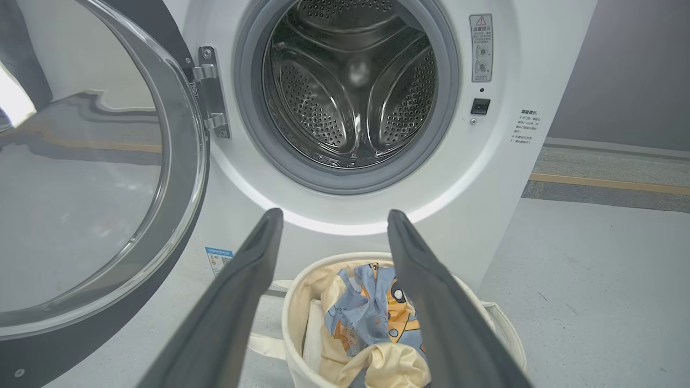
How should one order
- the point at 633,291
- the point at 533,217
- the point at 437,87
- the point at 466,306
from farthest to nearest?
the point at 533,217 → the point at 633,291 → the point at 437,87 → the point at 466,306

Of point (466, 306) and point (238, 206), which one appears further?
point (238, 206)

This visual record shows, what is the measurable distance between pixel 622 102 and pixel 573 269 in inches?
41.33

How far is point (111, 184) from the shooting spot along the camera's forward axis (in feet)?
0.91

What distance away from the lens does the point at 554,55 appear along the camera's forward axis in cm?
31.8

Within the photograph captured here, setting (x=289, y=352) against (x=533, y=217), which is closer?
(x=289, y=352)

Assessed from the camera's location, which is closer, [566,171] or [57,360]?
[57,360]

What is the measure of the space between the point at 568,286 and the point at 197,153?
0.94 meters

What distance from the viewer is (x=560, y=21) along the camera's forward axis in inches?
11.78

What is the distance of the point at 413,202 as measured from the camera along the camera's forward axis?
47.4cm

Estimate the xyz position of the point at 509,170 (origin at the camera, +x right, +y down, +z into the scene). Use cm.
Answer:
(25.1, -2.8, 40.0)

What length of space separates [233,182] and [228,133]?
0.09m

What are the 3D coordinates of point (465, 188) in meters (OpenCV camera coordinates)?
(0.195, 0.000, 0.425)

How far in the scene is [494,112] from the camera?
0.38 metres

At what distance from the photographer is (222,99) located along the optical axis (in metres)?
0.42

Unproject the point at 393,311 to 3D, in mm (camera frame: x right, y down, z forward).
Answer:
(83, 207, 443)

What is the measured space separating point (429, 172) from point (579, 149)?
1429mm

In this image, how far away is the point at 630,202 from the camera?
1.07 metres

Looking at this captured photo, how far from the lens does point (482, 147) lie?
15.87 inches

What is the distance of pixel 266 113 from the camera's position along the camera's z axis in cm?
46.1

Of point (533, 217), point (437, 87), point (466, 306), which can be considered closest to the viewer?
point (466, 306)

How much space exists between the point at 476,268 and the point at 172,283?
0.74 meters

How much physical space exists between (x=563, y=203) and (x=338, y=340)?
1178mm
